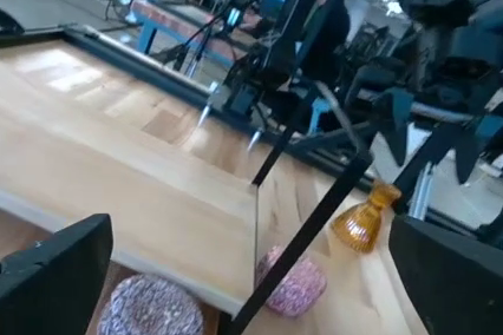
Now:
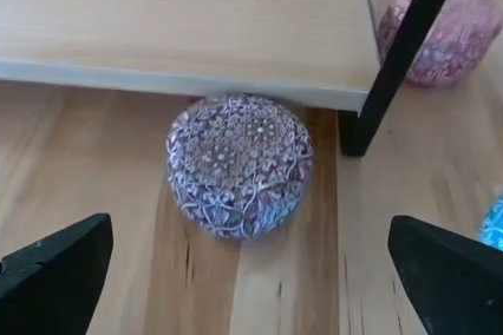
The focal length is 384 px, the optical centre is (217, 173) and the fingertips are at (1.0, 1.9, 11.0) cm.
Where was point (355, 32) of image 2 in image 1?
[241, 263]
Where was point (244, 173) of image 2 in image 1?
[158, 333]
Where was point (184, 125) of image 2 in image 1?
[126, 288]
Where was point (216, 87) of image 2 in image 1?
[151, 270]
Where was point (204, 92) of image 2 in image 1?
[143, 270]
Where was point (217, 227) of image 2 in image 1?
out of view
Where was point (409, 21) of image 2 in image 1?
[276, 267]
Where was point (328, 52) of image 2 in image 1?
[226, 271]
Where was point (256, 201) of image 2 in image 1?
out of view
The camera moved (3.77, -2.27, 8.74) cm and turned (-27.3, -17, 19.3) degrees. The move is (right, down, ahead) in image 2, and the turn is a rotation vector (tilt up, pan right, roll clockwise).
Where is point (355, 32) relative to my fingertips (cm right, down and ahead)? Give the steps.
Match in image 1: (241, 263)
Lens distortion: small, but the shift is too small to rely on once the turn is undone
Depth ≈ 19.1 cm
Right of the camera = (x - centre x) · depth / focal length = (355 - 217) · 19.1 / 384 = 6.9 cm
Down from the camera = (y - centre y) · depth / focal length = (32 - 173) · 19.1 / 384 = -7.0 cm
From the fingertips = (right, down, depth) - fingertips = (6.9, -7.0, 19.1) - (1.0, 1.9, 11.0) = (5.9, -8.9, 8.1) cm
Between the fingers? no
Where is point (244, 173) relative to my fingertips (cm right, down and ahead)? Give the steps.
Match in image 1: (158, 333)
Lens distortion: small
Without the rotation = (158, 333) rotated by (27.3, 17, -19.3) degrees = (296, 135)
Parallax in x = 296 - 244 = 52 px
Pixels from centre = 296 - 217 = 79 px
Depth = (focal length · move right - pixels from centre · move ahead) / parallax = (384 · 3.77 - 79 · 8.74) / 52 = (1447.68 - 690.46) / 52 = 757.22 / 52 = 14.6 cm
Right of the camera = (x - centre x) · depth / focal length = (244 - 217) · 14.6 / 384 = 1.0 cm
Down from the camera = (y - centre y) · depth / focal length = (173 - 173) · 14.6 / 384 = 0.0 cm
From the fingertips = (right, down, depth) - fingertips = (1.0, 0.0, 14.6) - (1.0, 1.9, 11.0) = (0.0, -1.9, 3.6) cm
Between the fingers? no
